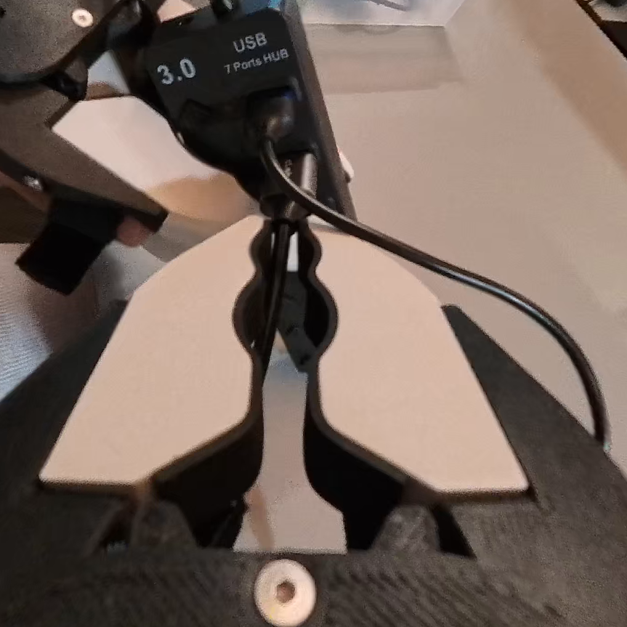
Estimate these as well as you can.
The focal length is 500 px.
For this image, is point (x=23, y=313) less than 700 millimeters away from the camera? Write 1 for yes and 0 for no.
1

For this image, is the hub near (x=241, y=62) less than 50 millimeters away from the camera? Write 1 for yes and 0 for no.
0

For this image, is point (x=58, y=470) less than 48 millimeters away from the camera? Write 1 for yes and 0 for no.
0

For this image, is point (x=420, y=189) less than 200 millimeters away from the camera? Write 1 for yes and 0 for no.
0

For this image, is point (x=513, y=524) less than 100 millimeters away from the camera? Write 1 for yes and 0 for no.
1

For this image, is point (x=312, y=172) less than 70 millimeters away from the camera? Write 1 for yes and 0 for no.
0

